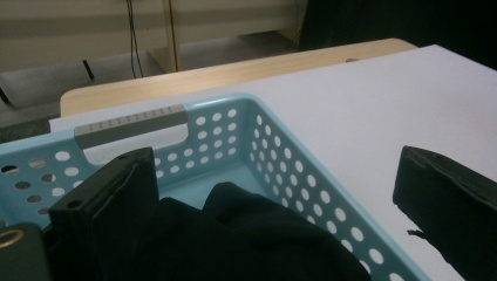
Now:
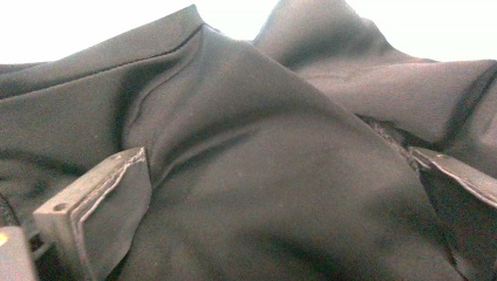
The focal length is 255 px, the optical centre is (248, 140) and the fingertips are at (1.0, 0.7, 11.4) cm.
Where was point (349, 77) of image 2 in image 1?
[258, 223]
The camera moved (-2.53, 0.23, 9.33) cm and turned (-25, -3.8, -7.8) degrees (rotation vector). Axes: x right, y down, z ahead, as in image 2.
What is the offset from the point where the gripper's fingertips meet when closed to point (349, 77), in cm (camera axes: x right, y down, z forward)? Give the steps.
Match in image 1: (258, 223)
Lens distortion: small
With the camera's turn undone = (258, 223) rotated by (25, 3.8, 7.8) degrees = (271, 111)
Shift in x = 271 - 349 = -78 px
Pixels from centre = 271 - 248 = 23 px
Depth = (focal length * move right - pixels from centre * move ahead) / shift = (255 * (-2.53) - 23 * 9.33) / (-78) = (-645.15 - 214.59) / (-78) = -859.74 / (-78) = 11.0 cm
Right of the camera = (x - centre x) * depth / focal length = (349 - 248) * 11.0 / 255 = 4.4 cm
Down from the camera = (y - centre y) * depth / focal length = (77 - 140) * 11.0 / 255 = -2.7 cm
From the fingertips = (right, down, depth) - fingertips = (4.4, -2.7, 11.0) - (1.0, 0.7, 11.4) = (3.4, -3.4, -0.4) cm
Would the fingertips close on that exact spot? no
